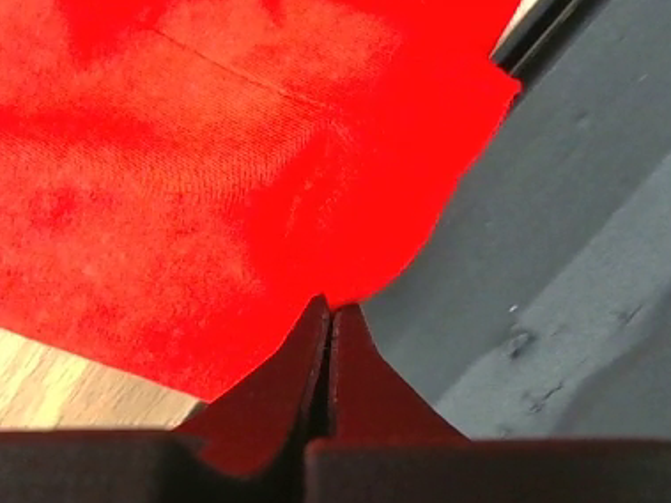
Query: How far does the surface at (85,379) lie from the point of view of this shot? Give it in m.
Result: Seen from the camera, the surface at (85,379) lies at a depth of 0.174 m.
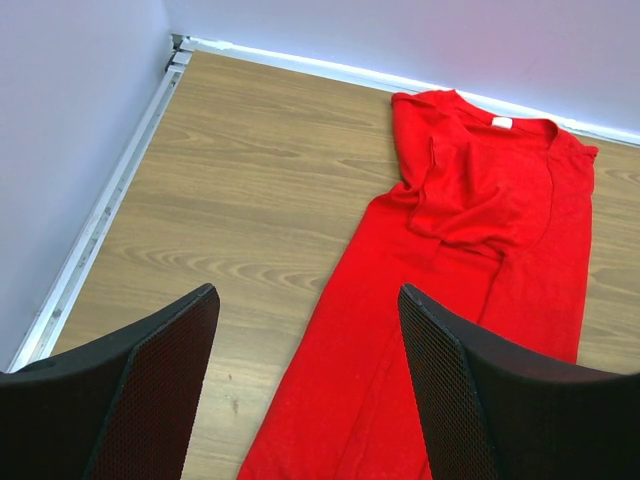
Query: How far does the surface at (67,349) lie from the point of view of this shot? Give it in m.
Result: Seen from the camera, the surface at (67,349) lies at a depth of 0.352 m.
